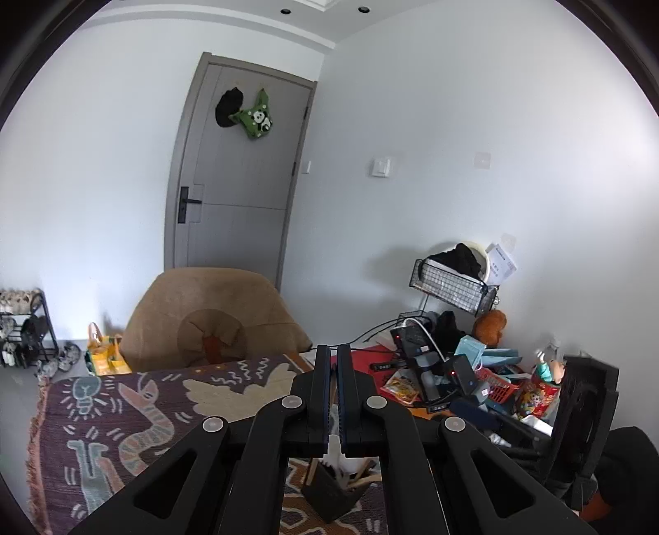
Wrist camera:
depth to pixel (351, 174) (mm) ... 1223
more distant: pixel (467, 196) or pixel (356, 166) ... pixel (356, 166)
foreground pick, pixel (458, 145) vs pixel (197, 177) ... pixel (458, 145)
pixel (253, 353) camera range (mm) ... 684
